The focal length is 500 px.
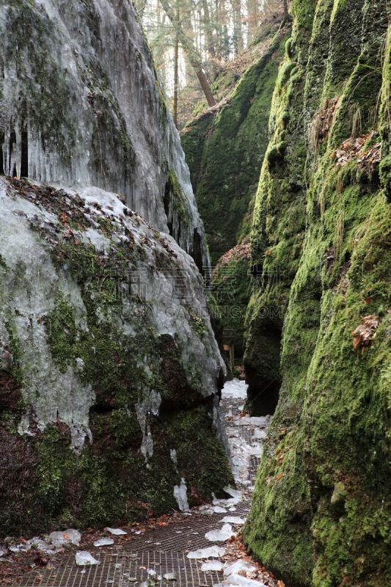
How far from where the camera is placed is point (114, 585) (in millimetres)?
4234

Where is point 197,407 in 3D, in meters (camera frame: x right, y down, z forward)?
(0.03, 1.75, 7.62)

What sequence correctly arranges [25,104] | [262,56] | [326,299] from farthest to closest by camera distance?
[262,56] > [25,104] > [326,299]

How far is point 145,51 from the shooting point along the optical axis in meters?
11.6

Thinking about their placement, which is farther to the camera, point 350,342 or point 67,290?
point 67,290

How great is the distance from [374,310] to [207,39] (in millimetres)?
28202

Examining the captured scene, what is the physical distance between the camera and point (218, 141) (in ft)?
77.0

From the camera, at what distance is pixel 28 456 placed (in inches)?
215

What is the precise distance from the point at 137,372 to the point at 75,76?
5.23 metres

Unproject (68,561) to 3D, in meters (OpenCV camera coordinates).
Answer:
(-1.20, 2.53, 4.69)

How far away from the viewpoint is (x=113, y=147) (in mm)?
9125

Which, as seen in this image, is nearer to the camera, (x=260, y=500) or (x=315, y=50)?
(x=260, y=500)

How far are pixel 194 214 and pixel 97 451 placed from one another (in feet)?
27.6

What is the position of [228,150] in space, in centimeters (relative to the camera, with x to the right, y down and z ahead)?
(153, -667, 2306)

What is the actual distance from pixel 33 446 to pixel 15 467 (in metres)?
0.30

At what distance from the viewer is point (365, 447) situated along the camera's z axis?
10.4ft

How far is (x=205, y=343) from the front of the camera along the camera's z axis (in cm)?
832

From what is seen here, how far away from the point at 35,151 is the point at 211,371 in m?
4.39

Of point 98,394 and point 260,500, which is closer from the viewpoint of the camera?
point 260,500

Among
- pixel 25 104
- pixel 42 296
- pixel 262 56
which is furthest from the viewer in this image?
pixel 262 56

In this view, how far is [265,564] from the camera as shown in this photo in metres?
4.27

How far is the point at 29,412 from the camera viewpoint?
5672mm

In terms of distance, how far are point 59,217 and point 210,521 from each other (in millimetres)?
4535
